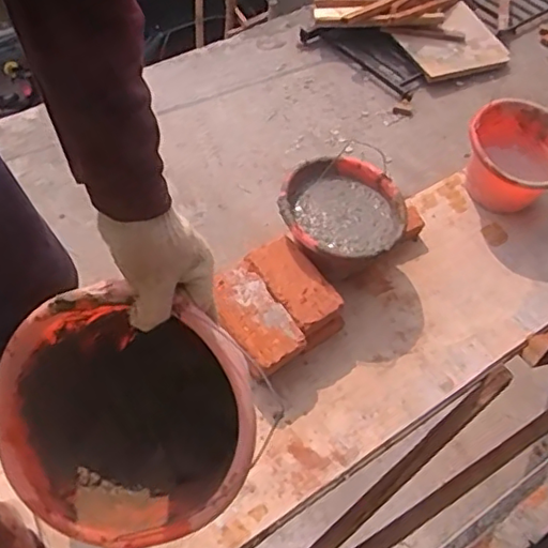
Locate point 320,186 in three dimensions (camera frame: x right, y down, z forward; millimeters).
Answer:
(93, -176, 1257)

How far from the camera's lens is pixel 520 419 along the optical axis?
2350 millimetres

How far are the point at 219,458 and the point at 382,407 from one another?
1.910 feet

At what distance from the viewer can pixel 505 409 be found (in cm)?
237.3

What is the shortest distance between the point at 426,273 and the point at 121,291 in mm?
899

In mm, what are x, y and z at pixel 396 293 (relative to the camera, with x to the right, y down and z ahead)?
(249, 39, 1283)

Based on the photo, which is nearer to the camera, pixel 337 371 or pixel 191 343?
pixel 191 343

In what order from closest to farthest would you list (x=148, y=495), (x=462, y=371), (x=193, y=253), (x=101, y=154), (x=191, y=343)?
(x=101, y=154), (x=193, y=253), (x=148, y=495), (x=191, y=343), (x=462, y=371)

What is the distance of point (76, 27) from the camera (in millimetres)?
395

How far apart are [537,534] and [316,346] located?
46.17 inches

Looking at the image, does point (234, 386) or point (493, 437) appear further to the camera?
point (493, 437)

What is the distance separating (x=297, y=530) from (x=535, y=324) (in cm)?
127.3

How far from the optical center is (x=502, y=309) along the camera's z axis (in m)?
1.28

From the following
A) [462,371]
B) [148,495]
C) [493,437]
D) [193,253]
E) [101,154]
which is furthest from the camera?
[493,437]

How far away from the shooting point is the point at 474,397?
1.24m

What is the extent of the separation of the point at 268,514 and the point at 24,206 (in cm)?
65.8

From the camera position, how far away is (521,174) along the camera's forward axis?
4.110ft

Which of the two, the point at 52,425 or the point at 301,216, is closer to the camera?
the point at 52,425

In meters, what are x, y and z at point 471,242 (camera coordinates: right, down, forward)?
(0.435, -0.071, 1.384)

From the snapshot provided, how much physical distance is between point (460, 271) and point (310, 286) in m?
0.37

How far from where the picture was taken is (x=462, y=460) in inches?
94.12

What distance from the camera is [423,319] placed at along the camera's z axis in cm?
126.3

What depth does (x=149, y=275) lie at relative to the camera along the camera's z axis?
0.51m
